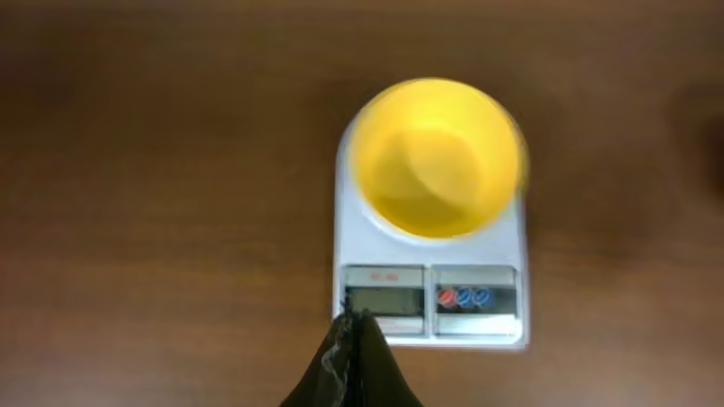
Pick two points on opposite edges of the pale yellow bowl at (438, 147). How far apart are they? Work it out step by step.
Real span ≈ 12.0 cm
Opposite edges: (385, 91), (488, 223)
Span in pixels = √((488 - 385)² + (223 - 91)²) = 167 px
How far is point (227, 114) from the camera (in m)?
0.361
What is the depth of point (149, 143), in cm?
35.5
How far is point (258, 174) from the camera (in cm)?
34.3
